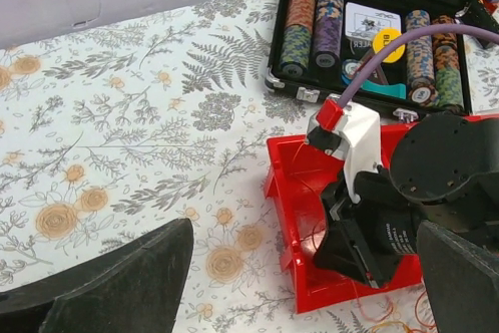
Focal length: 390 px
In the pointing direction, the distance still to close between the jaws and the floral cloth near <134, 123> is 27.9 cm.
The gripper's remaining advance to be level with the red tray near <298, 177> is 23.9 cm.
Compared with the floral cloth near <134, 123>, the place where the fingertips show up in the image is lower.
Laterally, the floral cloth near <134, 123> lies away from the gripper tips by 21.3 cm to the left.
